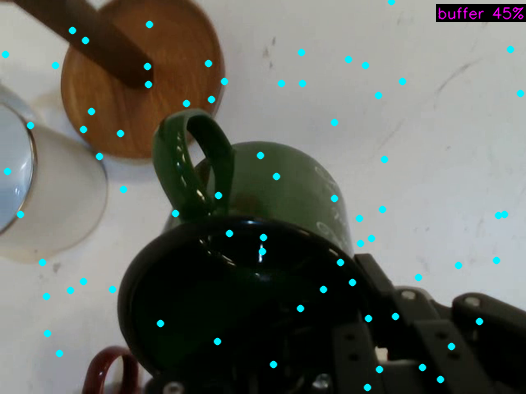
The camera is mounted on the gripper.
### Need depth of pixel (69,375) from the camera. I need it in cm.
41.4 centimeters

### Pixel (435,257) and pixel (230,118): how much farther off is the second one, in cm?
6.0 centimeters

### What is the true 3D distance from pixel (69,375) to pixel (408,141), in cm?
33.1 centimeters

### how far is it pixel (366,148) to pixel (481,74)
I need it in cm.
9.7 centimeters

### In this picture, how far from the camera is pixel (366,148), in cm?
38.2 centimeters

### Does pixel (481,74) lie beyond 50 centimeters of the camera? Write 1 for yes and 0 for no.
0

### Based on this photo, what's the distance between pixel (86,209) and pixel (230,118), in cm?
13.9 centimeters

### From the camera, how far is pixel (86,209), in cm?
40.7 centimeters

